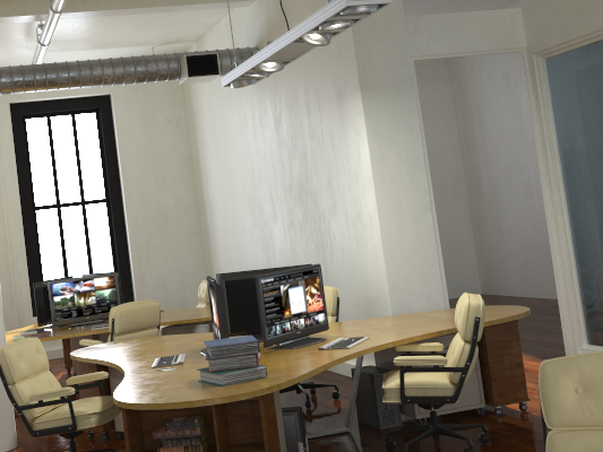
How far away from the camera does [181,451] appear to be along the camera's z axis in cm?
586

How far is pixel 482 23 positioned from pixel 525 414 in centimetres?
386

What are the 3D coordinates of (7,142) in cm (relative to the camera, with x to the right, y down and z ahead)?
(-448, -126, 1488)

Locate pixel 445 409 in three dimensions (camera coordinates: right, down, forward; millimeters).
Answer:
(1056, 1364, 7764)

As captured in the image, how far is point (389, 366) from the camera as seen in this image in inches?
316

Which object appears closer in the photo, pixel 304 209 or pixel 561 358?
pixel 561 358

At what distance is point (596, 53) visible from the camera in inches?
355

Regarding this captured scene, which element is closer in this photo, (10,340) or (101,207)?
(10,340)

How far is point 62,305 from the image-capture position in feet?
36.7

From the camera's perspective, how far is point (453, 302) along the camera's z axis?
1660 cm

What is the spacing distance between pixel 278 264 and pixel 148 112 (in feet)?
15.0

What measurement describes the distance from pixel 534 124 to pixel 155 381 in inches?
200

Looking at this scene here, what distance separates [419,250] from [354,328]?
1.60 metres

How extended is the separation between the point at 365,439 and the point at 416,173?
286 centimetres

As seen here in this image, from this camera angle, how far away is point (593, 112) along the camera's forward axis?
9.19m

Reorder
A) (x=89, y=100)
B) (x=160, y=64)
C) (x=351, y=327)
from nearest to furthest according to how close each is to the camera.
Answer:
(x=351, y=327) < (x=160, y=64) < (x=89, y=100)

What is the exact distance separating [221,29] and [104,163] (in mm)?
3477

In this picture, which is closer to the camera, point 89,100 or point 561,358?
point 561,358

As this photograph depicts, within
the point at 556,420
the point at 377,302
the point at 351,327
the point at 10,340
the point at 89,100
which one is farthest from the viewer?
the point at 89,100

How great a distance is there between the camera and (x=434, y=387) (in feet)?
21.8

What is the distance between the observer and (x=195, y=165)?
51.5 feet

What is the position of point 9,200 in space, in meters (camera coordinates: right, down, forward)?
(-4.42, -0.38, 14.86)

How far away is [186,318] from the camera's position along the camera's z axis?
10.8 meters
